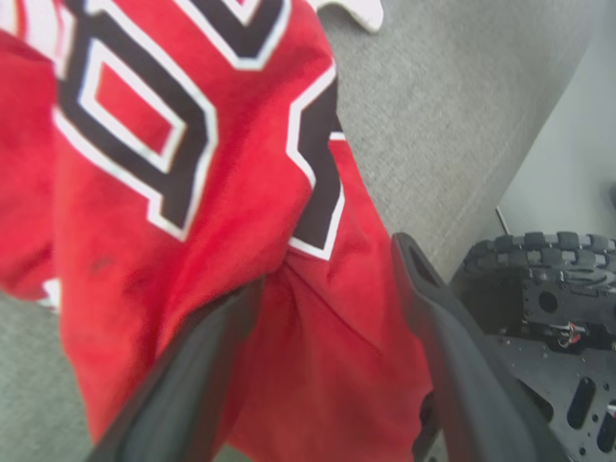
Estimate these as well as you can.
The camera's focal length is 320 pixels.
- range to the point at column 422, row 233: 155 millimetres
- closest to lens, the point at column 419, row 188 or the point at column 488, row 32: the point at column 419, row 188
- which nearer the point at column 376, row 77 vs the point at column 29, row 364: the point at column 29, row 364
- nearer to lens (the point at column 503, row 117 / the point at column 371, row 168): the point at column 371, row 168
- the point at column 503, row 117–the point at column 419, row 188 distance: 83 millimetres
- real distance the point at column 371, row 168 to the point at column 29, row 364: 150 millimetres
